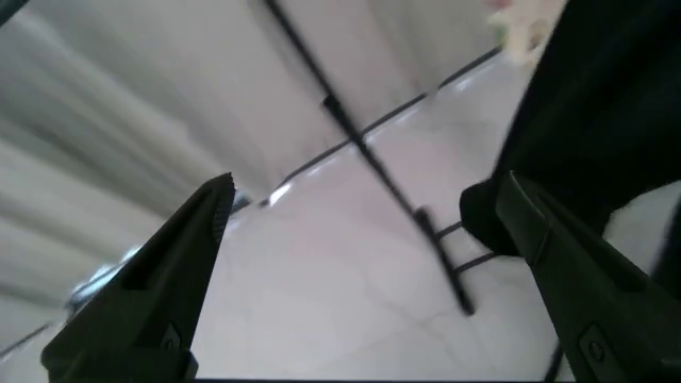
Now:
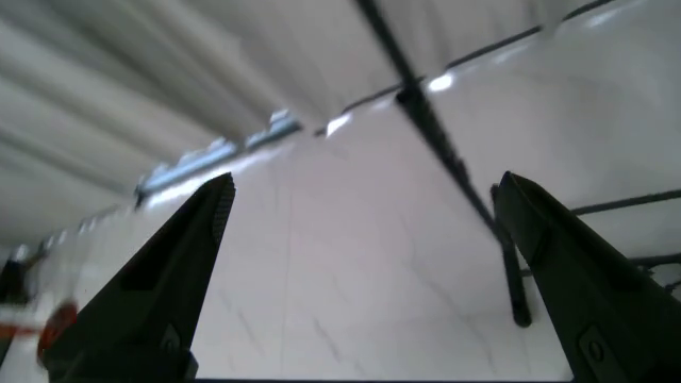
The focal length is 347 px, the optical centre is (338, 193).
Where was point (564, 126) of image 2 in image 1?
[459, 156]
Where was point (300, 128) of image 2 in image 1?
[247, 203]
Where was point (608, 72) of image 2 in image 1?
[477, 116]
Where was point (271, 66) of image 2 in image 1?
[216, 146]
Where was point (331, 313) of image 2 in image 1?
[299, 362]
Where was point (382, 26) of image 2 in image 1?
[304, 49]
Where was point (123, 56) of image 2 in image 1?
[76, 149]
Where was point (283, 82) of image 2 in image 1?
[227, 159]
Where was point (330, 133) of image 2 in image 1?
[273, 203]
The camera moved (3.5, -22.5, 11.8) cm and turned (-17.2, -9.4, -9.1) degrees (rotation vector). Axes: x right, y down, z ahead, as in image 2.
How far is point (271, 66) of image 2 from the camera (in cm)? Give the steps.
In image 1: (216, 146)
Lens distortion: small
Without the rotation = (216, 146) rotated by (17.2, 9.4, 9.1) degrees = (286, 21)
Parallax in y = 21 - 66 = -45 px
Pixels from centre = 21 - 193 = -172 px
Depth = (focal length * move down - pixels from centre * move ahead) / parallax = (347 * (-22.5) - (-172) * 11.8) / (-45) = (-7807.5 - (-2029.6)) / (-45) = -5777.9 / (-45) = 128.4 cm
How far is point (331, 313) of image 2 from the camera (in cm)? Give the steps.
In image 1: (299, 362)
Lens distortion: small
Without the rotation = (299, 362) rotated by (17.2, 9.4, 9.1) degrees = (341, 243)
Parallax in y = 243 - 313 = -70 px
Pixels from centre = 243 - 193 = 50 px
Depth = (focal length * move down - pixels from centre * move ahead) / parallax = (347 * (-22.5) - 50 * 11.8) / (-70) = (-7807.5 - 590) / (-70) = -8397.5 / (-70) = 120.0 cm
